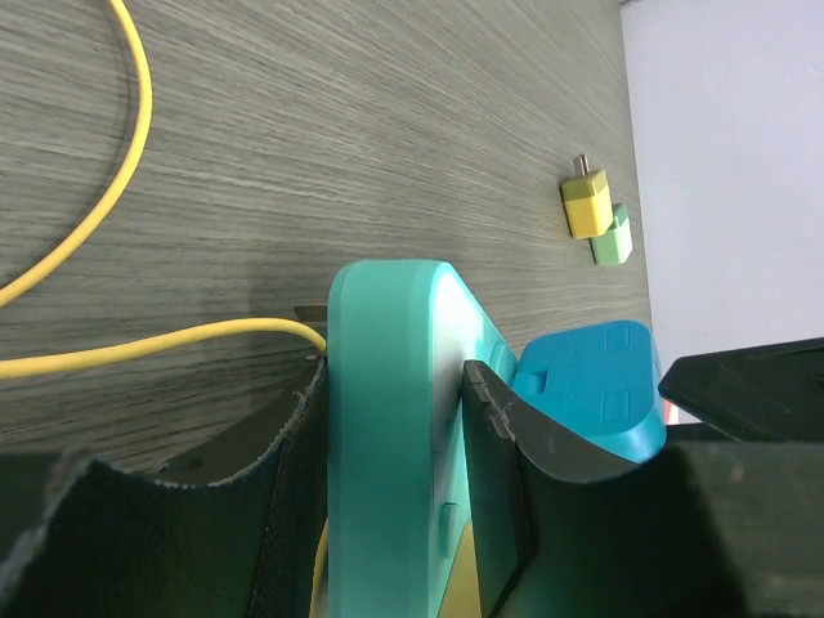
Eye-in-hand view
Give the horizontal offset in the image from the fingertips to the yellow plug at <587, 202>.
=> right by 13.5 cm
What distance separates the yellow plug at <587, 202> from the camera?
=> about 37.6 cm
